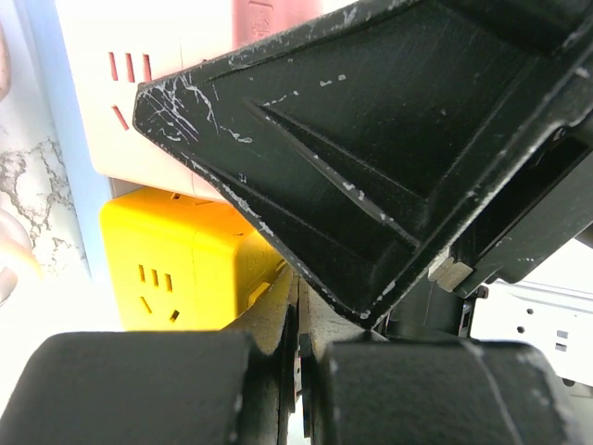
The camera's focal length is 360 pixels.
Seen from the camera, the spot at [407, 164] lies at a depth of 7.1 cm.
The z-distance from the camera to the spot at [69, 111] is 13.8 cm.
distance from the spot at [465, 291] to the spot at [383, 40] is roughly 6.0 cm
